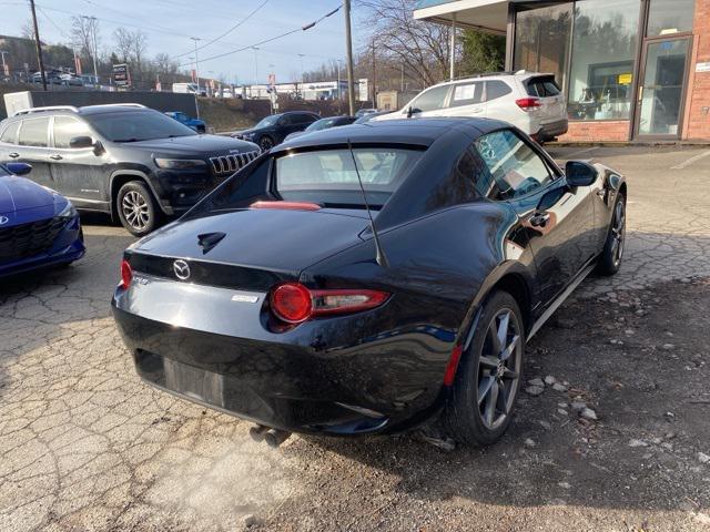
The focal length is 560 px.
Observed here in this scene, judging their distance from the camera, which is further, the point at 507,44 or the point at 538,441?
the point at 507,44

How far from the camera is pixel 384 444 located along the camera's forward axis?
2.64m

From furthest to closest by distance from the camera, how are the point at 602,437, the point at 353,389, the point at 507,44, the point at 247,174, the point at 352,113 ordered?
the point at 352,113
the point at 507,44
the point at 247,174
the point at 602,437
the point at 353,389

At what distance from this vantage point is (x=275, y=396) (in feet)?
7.01

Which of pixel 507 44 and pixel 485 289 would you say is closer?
pixel 485 289

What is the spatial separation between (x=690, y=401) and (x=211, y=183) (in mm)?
5676

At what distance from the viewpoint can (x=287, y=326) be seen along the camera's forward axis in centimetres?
210

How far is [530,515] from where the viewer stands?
216 cm

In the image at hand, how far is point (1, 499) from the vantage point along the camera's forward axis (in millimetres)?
2422

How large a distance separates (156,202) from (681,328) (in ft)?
19.0

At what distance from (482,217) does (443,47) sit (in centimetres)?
3226

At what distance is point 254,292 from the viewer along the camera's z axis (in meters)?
2.17

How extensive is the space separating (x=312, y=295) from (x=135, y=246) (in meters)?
1.11

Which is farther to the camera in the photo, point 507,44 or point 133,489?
point 507,44

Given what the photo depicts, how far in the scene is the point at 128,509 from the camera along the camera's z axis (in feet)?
7.62

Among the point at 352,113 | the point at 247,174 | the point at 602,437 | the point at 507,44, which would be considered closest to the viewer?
the point at 602,437

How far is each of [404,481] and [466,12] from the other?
17.9m

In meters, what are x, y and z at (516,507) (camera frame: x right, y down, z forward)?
(0.64, 0.96, 2.22)

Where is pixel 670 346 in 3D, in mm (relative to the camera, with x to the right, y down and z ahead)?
(1973, 503, 3496)

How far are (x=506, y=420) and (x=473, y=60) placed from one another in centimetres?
2489

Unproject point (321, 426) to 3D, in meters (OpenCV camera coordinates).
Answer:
(-0.13, 0.62, 2.15)

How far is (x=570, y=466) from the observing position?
244 cm

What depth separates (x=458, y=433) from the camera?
2.43m
